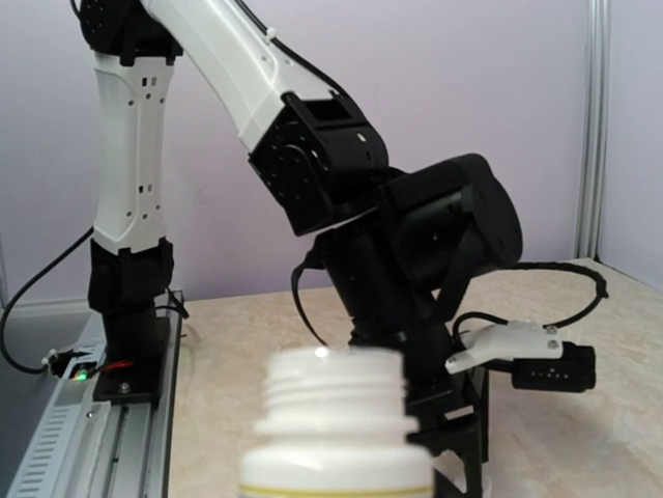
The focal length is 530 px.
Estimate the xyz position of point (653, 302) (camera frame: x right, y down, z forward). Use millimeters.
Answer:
(477, 77, 696)

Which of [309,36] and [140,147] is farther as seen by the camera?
[309,36]

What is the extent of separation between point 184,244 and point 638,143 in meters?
0.76

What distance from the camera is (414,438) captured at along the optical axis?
316 mm

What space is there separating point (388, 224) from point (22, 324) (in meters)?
0.62

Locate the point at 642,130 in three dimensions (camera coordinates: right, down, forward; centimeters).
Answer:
(52.5, -19.7, 78.7)

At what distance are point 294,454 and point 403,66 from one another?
79.1 centimetres

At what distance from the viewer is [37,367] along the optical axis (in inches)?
22.43

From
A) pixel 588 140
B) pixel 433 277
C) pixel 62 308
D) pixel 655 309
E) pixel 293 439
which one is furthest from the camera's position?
pixel 588 140

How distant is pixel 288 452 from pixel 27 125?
77.4 centimetres

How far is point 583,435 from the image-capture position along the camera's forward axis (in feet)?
1.41

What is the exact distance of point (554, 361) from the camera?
310mm

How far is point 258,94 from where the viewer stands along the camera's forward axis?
0.34 m

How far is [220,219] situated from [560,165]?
610 mm

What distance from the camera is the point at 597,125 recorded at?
87.8cm

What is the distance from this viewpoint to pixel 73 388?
52.6 centimetres

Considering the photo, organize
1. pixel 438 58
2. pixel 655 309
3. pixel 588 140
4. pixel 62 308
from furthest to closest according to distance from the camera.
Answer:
pixel 588 140
pixel 438 58
pixel 62 308
pixel 655 309

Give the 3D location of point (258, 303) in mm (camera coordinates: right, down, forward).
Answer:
(-98, 78, 758)

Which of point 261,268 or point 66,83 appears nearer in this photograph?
point 66,83

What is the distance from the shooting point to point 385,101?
801 mm

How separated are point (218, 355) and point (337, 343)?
0.465ft

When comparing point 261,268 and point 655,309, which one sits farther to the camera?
point 261,268

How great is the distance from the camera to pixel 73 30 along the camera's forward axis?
669 millimetres
